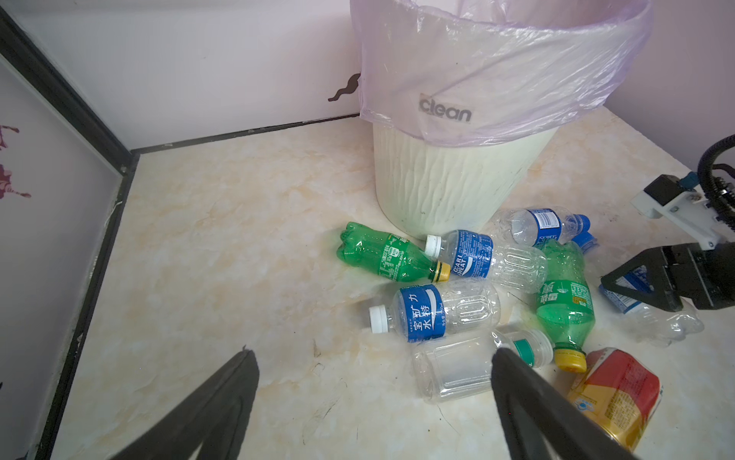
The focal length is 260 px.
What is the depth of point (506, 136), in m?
0.24
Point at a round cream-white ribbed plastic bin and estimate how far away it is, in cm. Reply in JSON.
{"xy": [442, 189], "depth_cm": 31.9}
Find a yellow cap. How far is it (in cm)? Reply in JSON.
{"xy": [570, 360], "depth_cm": 29.9}
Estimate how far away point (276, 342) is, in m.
0.34
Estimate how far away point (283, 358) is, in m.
0.33
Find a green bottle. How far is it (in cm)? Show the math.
Position in the image: (379, 251)
Edge pixels: (341, 238), (448, 276)
Span in pixels = sqrt((448 - 341)**2 + (276 - 238)**2) = 114 px
True span ~ 15.7 cm
Depth = focal length * true span / span in pixels = 260 * 15.7 / 114 = 35.8 cm
